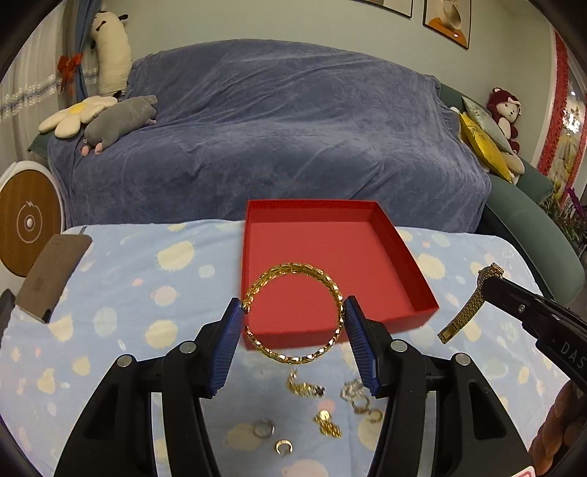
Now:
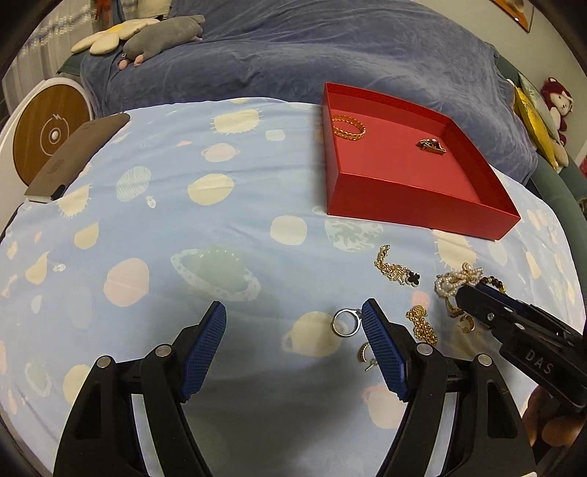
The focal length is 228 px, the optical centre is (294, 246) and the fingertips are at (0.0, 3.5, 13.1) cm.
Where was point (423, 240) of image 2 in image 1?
[329, 358]
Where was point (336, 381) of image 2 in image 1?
[261, 464]
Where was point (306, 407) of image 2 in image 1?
out of view
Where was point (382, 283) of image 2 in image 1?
[291, 399]
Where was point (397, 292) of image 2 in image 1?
[304, 405]
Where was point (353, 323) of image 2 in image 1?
[269, 430]
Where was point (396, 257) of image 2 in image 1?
[304, 376]
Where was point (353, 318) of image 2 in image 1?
[269, 426]
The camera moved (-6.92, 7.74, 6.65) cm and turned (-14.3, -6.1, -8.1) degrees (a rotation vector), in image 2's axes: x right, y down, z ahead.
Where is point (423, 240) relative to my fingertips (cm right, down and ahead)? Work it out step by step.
Match in image 1: (329, 358)
Lens distortion: too large to triangulate
Depth ≈ 19.6 cm
Right of the camera ≈ 12.4 cm
Down from the camera ≈ -0.6 cm
Offset = (right, down, depth) − fingertips = (12.4, -0.6, 19.6) − (0.0, 3.5, 13.1) = (12.4, -4.1, 6.5) cm
Is that point where the fingertips would close? no
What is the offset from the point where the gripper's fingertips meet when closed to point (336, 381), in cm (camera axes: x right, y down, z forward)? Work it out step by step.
Match in image 1: (261, 464)
Lens distortion: too large to triangulate
Depth ≈ 12.8 cm
Right of the camera ≈ 2.7 cm
Down from the camera ≈ 8.8 cm
Offset = (right, down, depth) − fingertips = (2.7, 8.8, 12.8) − (0.0, 3.5, 13.1) = (2.7, 5.3, -0.3) cm
Is that point where the fingertips would close? no
